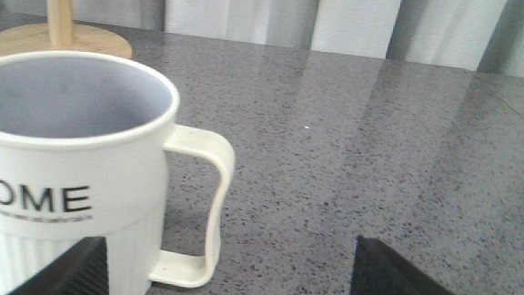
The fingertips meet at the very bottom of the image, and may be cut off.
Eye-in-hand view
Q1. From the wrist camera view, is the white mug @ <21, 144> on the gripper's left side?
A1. yes

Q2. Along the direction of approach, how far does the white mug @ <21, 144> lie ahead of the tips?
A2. about 3.3 centimetres

